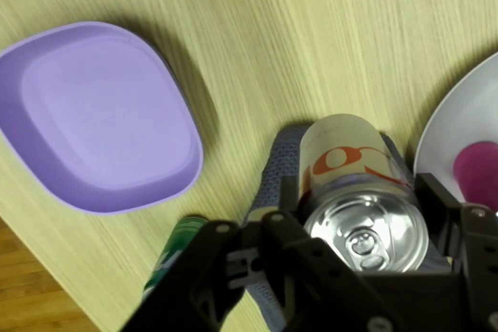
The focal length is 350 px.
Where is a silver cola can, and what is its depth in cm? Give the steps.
Location: (358, 204)
Edge pixels: (303, 215), (406, 181)
Size in pixels = √((406 - 303)² + (215 - 181)²) = 108 px
True size ≈ 4.8 cm
Distance from the camera = focal length × true size / size in pixels = 350 × 4.8 / 108 = 15.6 cm
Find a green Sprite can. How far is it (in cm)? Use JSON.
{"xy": [187, 226], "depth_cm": 40.4}
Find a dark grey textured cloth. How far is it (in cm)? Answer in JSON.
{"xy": [282, 162], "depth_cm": 35.2}
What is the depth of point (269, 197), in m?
0.357
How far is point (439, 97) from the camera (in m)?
0.348
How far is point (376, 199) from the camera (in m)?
0.144
